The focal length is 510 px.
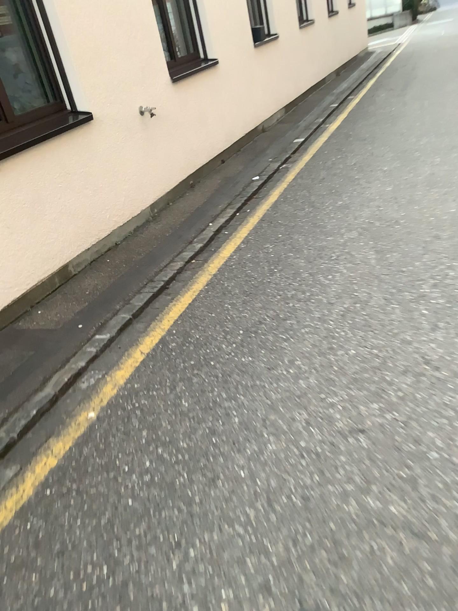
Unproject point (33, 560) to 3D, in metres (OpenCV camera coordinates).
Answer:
(-0.63, 0.84, 1.63)

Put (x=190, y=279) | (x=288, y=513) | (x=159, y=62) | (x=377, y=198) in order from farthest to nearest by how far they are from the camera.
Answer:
(x=159, y=62) > (x=377, y=198) > (x=190, y=279) > (x=288, y=513)

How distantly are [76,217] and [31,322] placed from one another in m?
0.93

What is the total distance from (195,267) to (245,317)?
86cm

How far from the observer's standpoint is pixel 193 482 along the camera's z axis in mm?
1783

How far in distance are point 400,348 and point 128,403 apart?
1.22 m

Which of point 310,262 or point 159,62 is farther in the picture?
point 159,62

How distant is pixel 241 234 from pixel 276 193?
0.91m

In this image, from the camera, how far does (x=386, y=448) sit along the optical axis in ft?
5.66

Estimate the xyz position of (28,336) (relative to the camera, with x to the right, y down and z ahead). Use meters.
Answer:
(-1.15, 0.22, 2.92)

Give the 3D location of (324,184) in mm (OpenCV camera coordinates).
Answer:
(861, -1026, 4520)

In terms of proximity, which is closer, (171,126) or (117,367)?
(117,367)

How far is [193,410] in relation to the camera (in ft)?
7.01

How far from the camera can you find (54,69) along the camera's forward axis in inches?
140

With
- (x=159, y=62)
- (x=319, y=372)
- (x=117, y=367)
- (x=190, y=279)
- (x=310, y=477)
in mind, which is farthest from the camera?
(x=159, y=62)

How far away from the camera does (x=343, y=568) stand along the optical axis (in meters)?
1.39

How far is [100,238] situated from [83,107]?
965mm

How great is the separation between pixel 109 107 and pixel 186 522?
132 inches

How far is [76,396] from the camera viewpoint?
7.86 feet

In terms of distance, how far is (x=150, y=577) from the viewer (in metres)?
1.48

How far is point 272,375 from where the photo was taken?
2.24 meters

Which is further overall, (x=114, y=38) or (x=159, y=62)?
(x=159, y=62)

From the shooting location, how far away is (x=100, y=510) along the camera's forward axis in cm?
175
